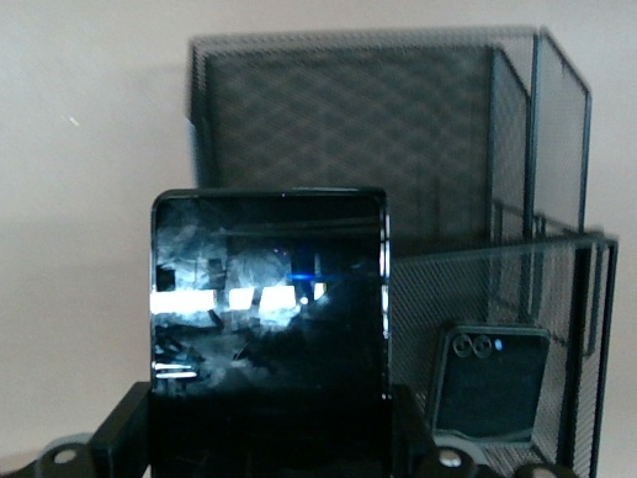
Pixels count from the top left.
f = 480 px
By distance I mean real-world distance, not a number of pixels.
Operator: If I drew a straight line from the point at [163, 392] to the point at [441, 449], how long would it be? Roughly is fine.
Robot: 8 cm
Operator: Is it the point at [259, 446] or the point at [455, 68] that's farther from the camera?
Robot: the point at [455, 68]
Operator: Depth of the point at [129, 376] from the viewer? Roughly is fine.
Robot: 42 cm
Operator: Distance of the point at [129, 350] from the lens? Roughly is fine.
Robot: 41 cm
Operator: Check whether the distance from the camera to the point at [441, 449] is below 8 cm. True or false?
Robot: false
Operator: How far off is the point at [163, 392] from whoever took this picture? Roughly is fine.
Robot: 15 cm
Operator: Now find how far the point at [129, 350] is from the point at [51, 286]. Roughly is fine.
Robot: 8 cm
